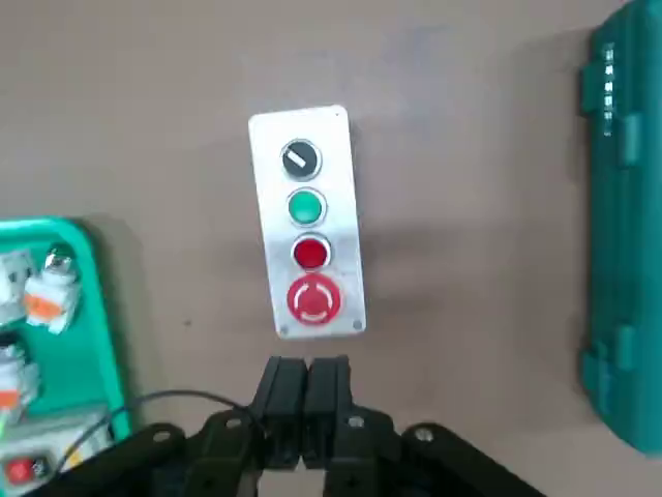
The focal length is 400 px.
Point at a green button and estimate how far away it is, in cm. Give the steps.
Location: (304, 206)
Endpoints: (305, 189), (305, 224)
Apparent span = 224 - 189 = 35 px
True span: about 2.4 cm
Distance from the camera = focal length * true span / apparent span = 400 * 2.4 / 35 = 27.4 cm
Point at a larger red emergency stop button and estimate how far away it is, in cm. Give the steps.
Location: (313, 295)
Endpoints: (287, 299), (340, 299)
Apparent span = 340 - 287 = 53 px
True span: about 3.9 cm
Distance from the camera = focal length * true span / apparent span = 400 * 3.9 / 53 = 29.4 cm
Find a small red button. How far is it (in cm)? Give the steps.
Location: (311, 249)
Endpoints: (293, 252), (328, 252)
Apparent span = 328 - 293 = 35 px
True span: about 2.5 cm
Distance from the camera = focal length * true span / apparent span = 400 * 2.5 / 35 = 28.6 cm
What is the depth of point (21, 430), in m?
0.385
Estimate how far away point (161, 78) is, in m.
0.344
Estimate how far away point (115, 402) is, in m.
0.384
